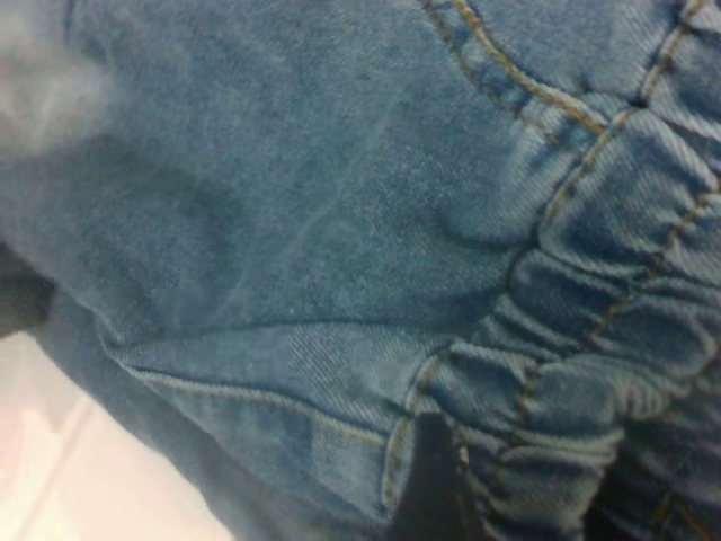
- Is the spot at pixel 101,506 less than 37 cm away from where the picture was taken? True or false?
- True.
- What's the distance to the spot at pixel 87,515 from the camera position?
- The estimated depth of the spot at pixel 87,515 from the camera is 24.9 cm.
